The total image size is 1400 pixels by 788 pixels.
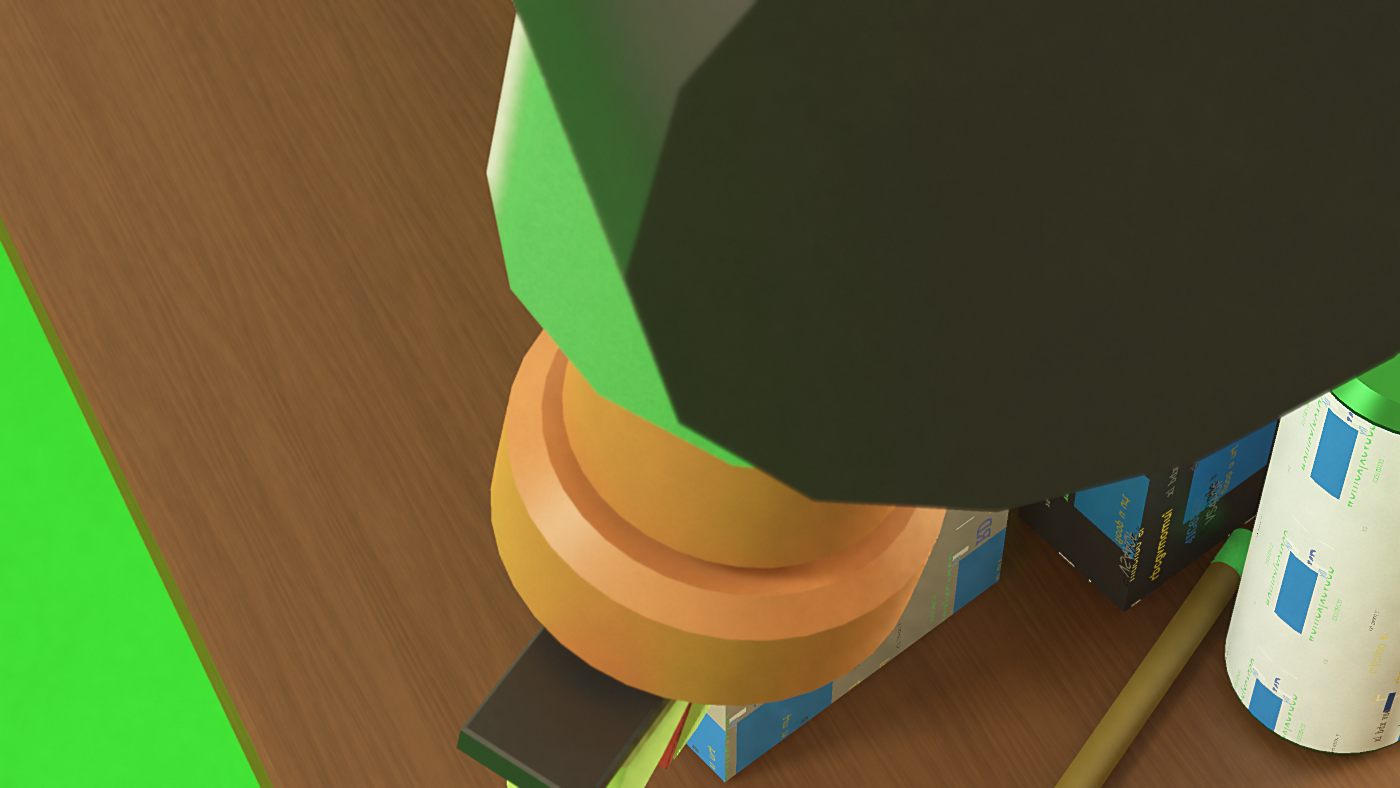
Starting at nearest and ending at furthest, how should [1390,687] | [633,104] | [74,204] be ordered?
[633,104], [1390,687], [74,204]

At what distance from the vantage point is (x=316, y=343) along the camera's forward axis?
805 millimetres

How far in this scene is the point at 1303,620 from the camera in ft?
2.241

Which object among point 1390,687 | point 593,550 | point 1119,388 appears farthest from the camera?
point 1390,687

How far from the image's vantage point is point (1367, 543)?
2.136 feet

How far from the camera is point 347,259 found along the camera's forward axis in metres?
0.824

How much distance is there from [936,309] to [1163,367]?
3.1 centimetres

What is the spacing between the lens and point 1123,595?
2.438ft

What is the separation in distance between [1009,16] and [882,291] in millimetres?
33

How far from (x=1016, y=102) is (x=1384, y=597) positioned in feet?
1.438

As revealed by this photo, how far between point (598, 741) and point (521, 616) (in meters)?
0.363

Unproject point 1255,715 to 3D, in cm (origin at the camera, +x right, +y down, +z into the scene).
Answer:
(13.7, 7.9, 72.2)

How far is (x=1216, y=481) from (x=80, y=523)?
36.62 inches

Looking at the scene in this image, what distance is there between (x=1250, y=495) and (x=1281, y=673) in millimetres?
66

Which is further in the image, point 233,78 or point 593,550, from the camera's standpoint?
point 233,78

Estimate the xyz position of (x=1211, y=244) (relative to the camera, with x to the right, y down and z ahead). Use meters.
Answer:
(0.048, -0.014, 0.276)

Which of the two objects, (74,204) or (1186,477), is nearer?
(1186,477)

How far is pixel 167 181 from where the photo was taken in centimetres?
84.3

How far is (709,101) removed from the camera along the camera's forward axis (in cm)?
24.0

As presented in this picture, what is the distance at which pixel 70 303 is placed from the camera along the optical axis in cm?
81.4

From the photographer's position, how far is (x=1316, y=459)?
2.114ft

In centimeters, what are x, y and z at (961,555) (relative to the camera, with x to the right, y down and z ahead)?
(6.5, 4.0, 72.8)
